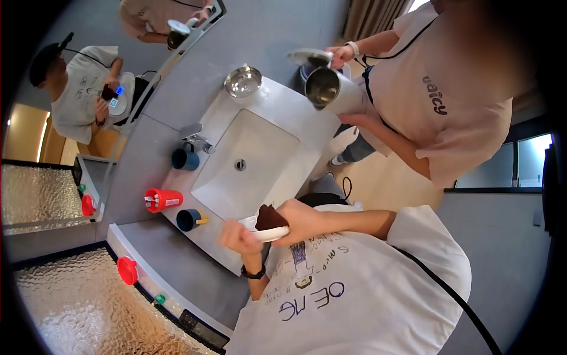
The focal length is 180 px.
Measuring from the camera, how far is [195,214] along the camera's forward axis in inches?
25.62

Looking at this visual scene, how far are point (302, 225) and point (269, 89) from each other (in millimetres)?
595

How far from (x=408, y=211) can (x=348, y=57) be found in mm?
506

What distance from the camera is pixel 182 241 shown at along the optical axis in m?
0.71

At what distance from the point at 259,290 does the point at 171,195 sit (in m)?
0.51

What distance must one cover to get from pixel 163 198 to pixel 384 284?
0.71 metres

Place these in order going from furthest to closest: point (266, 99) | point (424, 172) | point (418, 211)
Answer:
point (266, 99), point (424, 172), point (418, 211)

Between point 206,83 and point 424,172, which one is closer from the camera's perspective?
point 424,172

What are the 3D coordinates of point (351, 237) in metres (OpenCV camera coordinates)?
(0.144, 0.096, 0.332)

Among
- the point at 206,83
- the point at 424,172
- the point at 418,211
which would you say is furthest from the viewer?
the point at 206,83

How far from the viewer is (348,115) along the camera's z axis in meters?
0.54

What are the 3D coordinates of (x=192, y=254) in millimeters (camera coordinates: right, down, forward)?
(-366, 278, 681)

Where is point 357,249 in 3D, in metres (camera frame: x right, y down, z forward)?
(0.135, 0.102, 0.277)

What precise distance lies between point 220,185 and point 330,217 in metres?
0.65

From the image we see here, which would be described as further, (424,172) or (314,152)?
(314,152)

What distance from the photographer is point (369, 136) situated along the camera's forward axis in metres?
0.68

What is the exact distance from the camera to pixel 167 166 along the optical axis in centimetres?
65.0

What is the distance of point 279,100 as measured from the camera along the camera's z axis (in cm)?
68.4

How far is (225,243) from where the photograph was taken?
0.36 metres

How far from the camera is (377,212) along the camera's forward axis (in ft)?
1.22

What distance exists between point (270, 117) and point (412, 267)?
68.8 centimetres

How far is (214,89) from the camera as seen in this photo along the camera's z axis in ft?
2.10
